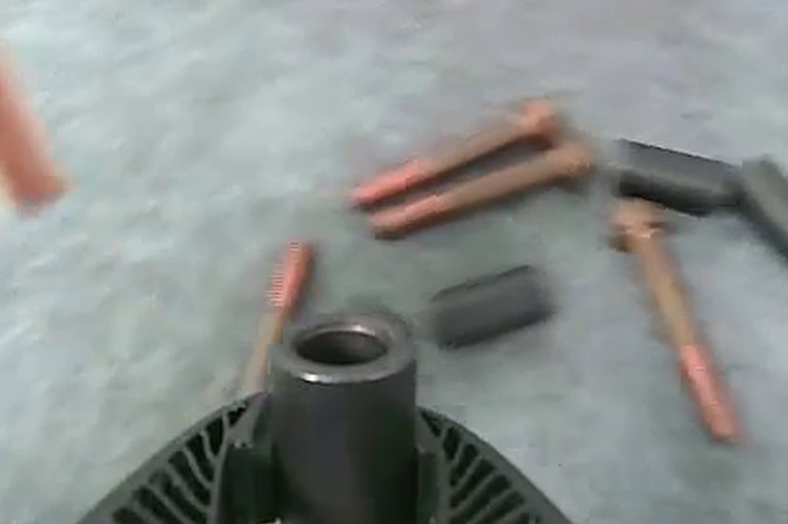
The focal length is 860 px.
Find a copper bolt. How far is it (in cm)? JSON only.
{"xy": [635, 217], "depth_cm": 26.4}
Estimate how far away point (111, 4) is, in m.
0.361
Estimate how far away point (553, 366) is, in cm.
26.3
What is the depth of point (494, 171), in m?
0.295
